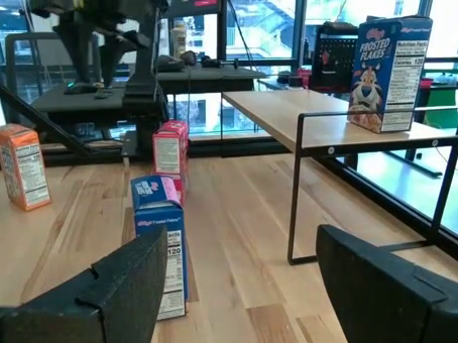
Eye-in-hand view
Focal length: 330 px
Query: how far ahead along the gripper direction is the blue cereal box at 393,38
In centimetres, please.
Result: about 28.1 centimetres
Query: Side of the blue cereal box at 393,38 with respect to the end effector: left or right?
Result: right
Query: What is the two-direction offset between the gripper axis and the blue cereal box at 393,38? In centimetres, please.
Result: 17.8 centimetres to the right / 7.6 centimetres up
